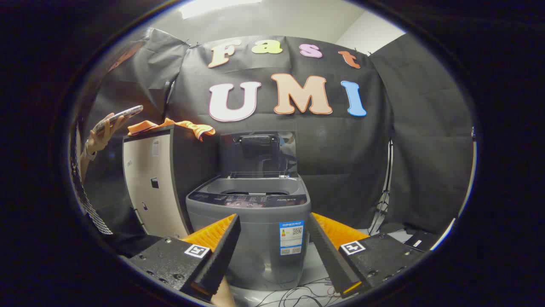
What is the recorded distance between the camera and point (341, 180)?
0.715m

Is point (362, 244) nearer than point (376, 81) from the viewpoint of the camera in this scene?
Yes

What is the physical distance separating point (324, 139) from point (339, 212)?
0.496 metres

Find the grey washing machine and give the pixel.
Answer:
(251,221)

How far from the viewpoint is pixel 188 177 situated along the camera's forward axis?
0.360 metres

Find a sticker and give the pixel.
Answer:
[291, 237]

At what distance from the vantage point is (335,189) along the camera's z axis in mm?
715

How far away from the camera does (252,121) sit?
692 mm

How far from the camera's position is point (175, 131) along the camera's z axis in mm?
306

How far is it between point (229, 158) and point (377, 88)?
1.158m

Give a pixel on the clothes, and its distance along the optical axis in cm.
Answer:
(202, 130), 42.1 cm

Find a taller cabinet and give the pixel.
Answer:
(149, 187)

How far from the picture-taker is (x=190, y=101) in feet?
2.195

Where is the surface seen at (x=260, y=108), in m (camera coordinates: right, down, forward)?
(-0.084, -0.311, 0.696)

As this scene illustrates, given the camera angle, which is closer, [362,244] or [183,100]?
[362,244]

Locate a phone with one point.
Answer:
[133, 111]

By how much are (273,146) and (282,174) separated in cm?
15.1

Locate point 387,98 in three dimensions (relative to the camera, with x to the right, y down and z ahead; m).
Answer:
(0.832, -0.521, 0.702)

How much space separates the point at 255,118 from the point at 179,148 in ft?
1.475

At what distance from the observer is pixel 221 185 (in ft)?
1.865

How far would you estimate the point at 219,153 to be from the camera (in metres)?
0.619
